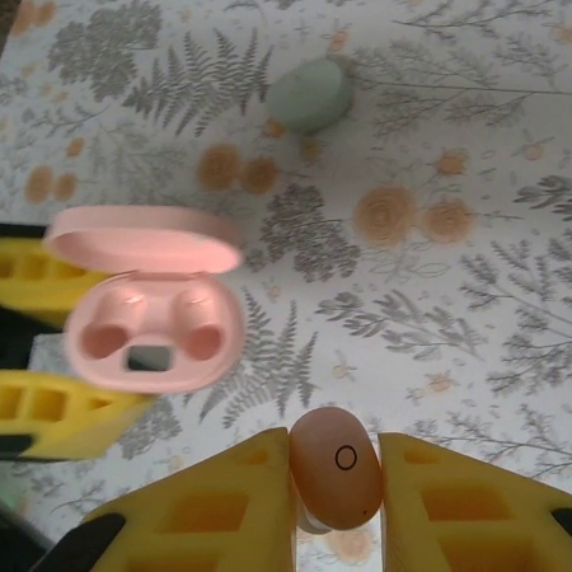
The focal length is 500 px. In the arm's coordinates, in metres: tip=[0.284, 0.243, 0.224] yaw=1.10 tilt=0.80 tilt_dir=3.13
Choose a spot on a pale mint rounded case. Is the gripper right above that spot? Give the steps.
Pale mint rounded case: pixel (308, 93)
Spot straight below the gripper: (336, 455)
Error right in the picture ≈ -0.094 m
Error up in the picture ≈ 0.211 m
Picture right, in the arm's axes = (cos(yaw), sin(yaw)) = (cos(1.10), sin(1.10)) = (0.454, 0.891)
Picture up, in the arm's axes = (-sin(yaw), cos(yaw)) = (-0.891, 0.454)
Move = error right · picture right + error up · picture up = -0.094 · (0.454, 0.891) + 0.211 · (-0.891, 0.454) = (-0.231, 0.012) m
Target = tip + move = (0.284, 0.243) + (-0.231, 0.012) = (0.053, 0.255) m
Distance to move = √((-0.231)² + 0.012²) = 0.231 m
Lined up (within 0.02 m)? 0.231 ≥ 0.02, so no
